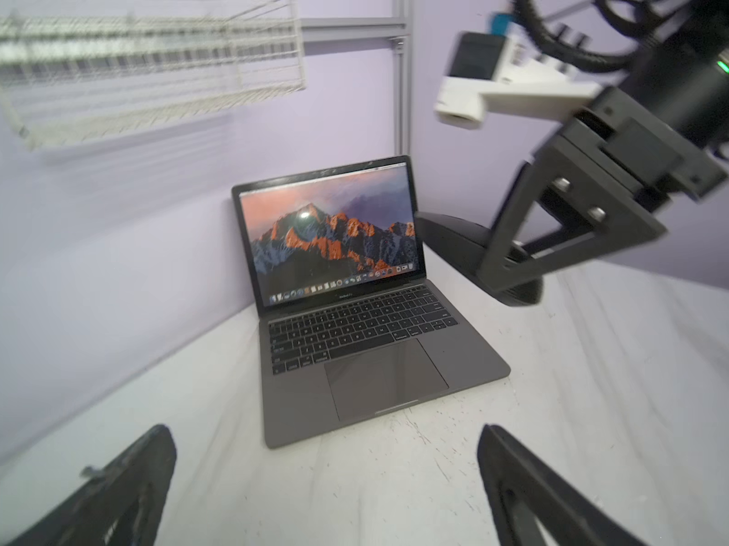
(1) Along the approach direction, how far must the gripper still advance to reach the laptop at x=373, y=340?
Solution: 28.9 centimetres.
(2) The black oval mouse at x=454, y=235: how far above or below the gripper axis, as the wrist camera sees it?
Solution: Up: 1.5 centimetres.
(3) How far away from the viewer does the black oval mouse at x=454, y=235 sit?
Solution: 20.3 centimetres.
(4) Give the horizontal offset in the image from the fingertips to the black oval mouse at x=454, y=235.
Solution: Right: 8.1 centimetres.
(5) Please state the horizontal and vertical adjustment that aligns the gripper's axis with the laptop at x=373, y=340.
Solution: Right: 6.1 centimetres; down: 19.7 centimetres.
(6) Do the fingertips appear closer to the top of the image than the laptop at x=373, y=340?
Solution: No.
